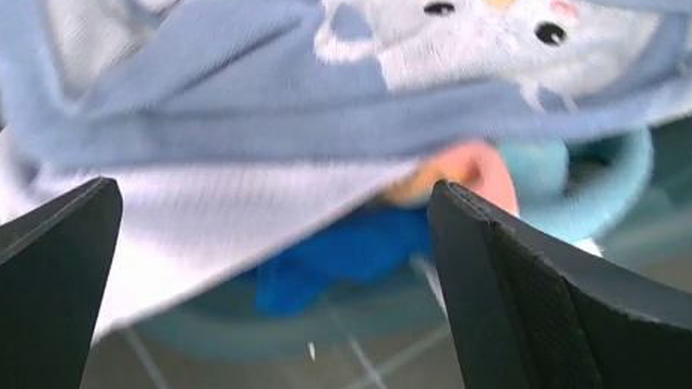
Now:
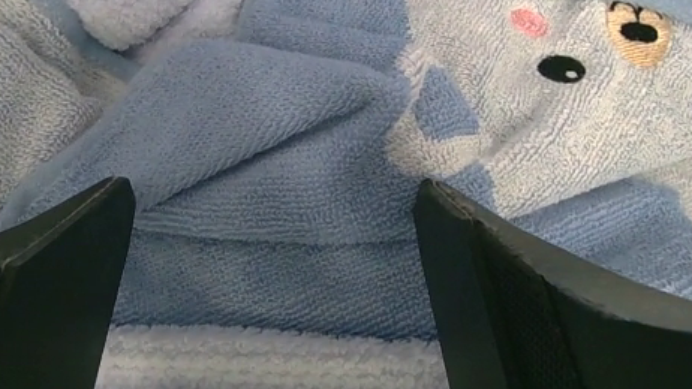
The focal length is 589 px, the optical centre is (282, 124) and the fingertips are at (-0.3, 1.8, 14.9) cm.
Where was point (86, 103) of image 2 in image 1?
[134, 39]
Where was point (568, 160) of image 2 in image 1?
[437, 59]
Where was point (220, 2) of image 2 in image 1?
out of view
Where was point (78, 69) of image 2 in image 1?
[129, 20]
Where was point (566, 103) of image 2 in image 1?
[439, 27]
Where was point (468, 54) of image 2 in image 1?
out of view
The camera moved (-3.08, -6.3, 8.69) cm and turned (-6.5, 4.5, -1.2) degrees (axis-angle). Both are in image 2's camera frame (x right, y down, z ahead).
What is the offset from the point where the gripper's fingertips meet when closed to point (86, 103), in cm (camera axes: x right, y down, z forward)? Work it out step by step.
In image 1: (134, 39)
Lens distortion: small
With the camera's turn undone = (134, 39) rotated by (6.5, -4.5, 1.2) degrees = (82, -37)
Disparity in y = -37 − 103 = -140 px
Pixels from centre = -37 − 124 = -161 px
Depth = (focal length × move down − pixels from centre × move ahead) / disparity = (589 × (-6.3) − (-161) × 8.69) / (-140) = (-3710.7 − (-1399.09)) / (-140) = -2311.61 / (-140) = 16.5 cm
Right of the camera = (x − centre x) × depth / focal length = (86 − 282) × 16.5 / 589 = -5.5 cm
Down from the camera = (y − centre y) × depth / focal length = (103 − 124) × 16.5 / 589 = -0.6 cm
Offset = (right, down, depth) − fingertips = (-5.5, -0.6, 16.5) − (-0.3, 1.8, 14.9) = (-5.2, -2.4, 1.6) cm
Would closing now pinch that exact spot? no
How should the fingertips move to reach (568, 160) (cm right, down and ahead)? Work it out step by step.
In image 1: (437, 59)
Lens distortion: small
With the camera's turn undone = (437, 59) rotated by (6.5, -4.5, 1.2) degrees = (393, -5)
Disparity in x = 393 − 568 = -175 px
Pixels from centre = 393 − 282 = 111 px
Depth = (focal length × move right − pixels from centre × move ahead) / disparity = (589 × (-3.08) − 111 × 8.69) / (-175) = (-1814.12 − 964.59) / (-175) = -2778.71 / (-175) = 15.9 cm
Right of the camera = (x − centre x) × depth / focal length = (568 − 282) × 15.9 / 589 = 7.7 cm
Down from the camera = (y − centre y) × depth / focal length = (160 − 124) × 15.9 / 589 = 1.0 cm
Offset = (right, down, depth) − fingertips = (7.7, 1.0, 15.9) − (-0.3, 1.8, 14.9) = (8.0, -0.8, 1.0) cm
Would closing now pinch that exact spot? no
